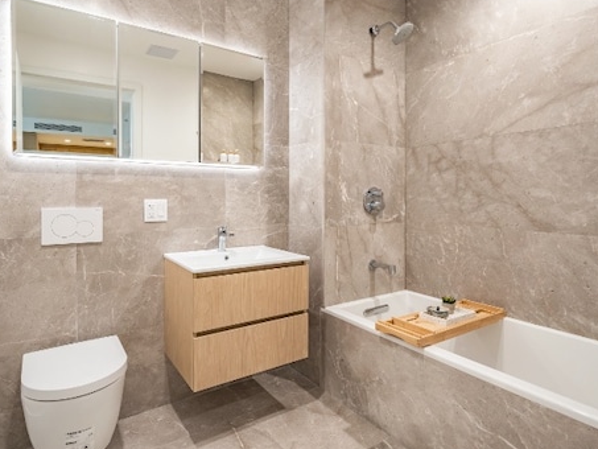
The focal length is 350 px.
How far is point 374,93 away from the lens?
2.31 meters

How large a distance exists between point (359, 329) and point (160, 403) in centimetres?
118

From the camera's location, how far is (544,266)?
1.87m

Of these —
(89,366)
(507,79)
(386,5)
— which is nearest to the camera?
(89,366)

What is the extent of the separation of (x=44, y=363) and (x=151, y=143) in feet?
3.67

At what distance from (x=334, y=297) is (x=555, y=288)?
1126 millimetres

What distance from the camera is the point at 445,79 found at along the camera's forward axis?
2236mm

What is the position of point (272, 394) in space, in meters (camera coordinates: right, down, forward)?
(-0.17, 1.01, 2.12)

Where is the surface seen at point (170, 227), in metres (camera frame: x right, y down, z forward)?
(-0.73, 0.02, 1.91)

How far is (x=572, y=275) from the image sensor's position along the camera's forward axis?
1.78m

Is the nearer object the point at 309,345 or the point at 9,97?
the point at 9,97

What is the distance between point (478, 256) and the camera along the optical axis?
7.01 feet

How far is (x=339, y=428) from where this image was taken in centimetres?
182

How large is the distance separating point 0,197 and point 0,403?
0.92m

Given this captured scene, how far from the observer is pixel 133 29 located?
1.73 m

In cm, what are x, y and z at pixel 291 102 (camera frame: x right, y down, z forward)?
(-6, -83, 232)

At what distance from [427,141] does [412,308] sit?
44.5 inches

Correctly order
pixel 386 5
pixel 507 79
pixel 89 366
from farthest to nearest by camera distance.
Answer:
pixel 386 5 → pixel 507 79 → pixel 89 366

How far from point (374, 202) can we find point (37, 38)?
201cm

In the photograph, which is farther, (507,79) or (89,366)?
(507,79)

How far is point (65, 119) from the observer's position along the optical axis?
1576 millimetres

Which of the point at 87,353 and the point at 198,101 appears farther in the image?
the point at 198,101

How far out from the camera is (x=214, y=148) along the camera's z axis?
6.64 ft
